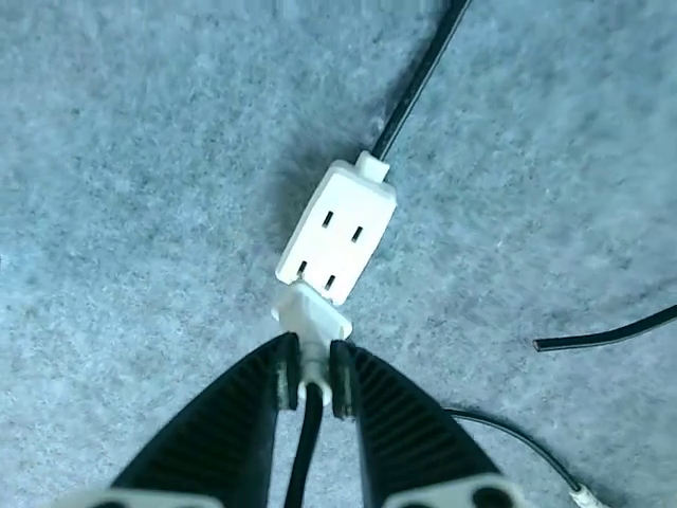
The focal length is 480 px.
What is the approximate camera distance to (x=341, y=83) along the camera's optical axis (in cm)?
16.8

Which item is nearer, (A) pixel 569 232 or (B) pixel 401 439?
(B) pixel 401 439

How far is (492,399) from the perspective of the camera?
22.7cm

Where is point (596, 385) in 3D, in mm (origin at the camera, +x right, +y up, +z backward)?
(113, -60, -220)

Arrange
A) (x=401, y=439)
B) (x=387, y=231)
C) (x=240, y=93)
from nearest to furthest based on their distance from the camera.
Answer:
1. (x=401, y=439)
2. (x=240, y=93)
3. (x=387, y=231)

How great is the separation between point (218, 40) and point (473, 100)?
0.090 metres

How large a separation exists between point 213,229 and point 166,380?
0.088 meters

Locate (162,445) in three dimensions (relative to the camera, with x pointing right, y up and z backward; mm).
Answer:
(-33, -33, -83)

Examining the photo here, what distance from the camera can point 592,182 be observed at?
0.178m

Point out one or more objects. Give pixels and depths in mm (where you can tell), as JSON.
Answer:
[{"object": "white outlet block", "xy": [339, 228], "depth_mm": 171}, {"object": "small white two-prong plug", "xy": [309, 314], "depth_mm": 137}, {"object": "black cable", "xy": [418, 75]}]

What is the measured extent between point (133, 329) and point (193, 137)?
0.319ft

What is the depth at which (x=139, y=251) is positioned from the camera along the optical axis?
0.201 metres

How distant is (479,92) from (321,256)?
81 mm

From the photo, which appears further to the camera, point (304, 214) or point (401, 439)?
point (304, 214)

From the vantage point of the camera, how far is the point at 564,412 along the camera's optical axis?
22.8 cm

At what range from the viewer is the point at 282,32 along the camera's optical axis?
0.529 feet

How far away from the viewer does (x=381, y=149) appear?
0.172 meters

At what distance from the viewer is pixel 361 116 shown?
17.3cm
